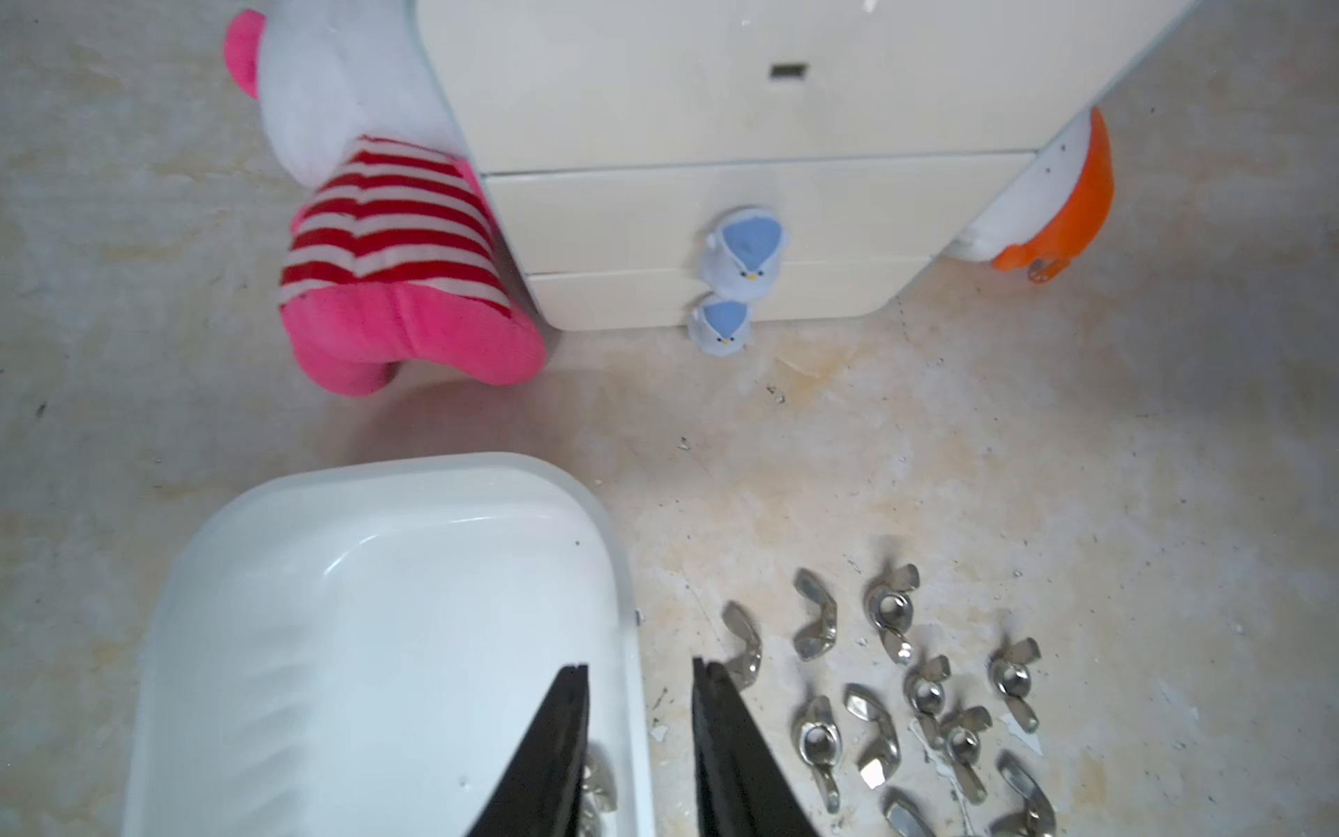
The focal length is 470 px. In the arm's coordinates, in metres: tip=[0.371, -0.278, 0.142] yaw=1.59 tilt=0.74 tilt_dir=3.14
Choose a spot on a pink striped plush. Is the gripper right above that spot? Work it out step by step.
Pink striped plush: at (392, 291)
Spot straight below the gripper: (647, 613)
Offset right in the picture: about -0.095 m
Offset up in the picture: about 0.114 m
Picture right, in the arm's axes = (cos(yaw), sin(yaw)) = (cos(1.59), sin(1.59)) = (-0.019, 1.000)
Picture up, in the arm's axes = (-sin(yaw), cos(yaw)) = (-1.000, -0.019)
Move = offset right * picture right + offset up * picture up = -0.095 * (-0.019, 1.000) + 0.114 * (-1.000, -0.019) = (-0.112, -0.097) m
New position = tip + move = (0.371, -0.278) + (-0.112, -0.097) = (0.259, -0.375) m
Length of the move = sqrt((-0.112)^2 + (-0.097)^2) = 0.148 m
Lined up (within 0.02 m)? 0.148 >= 0.02, so no
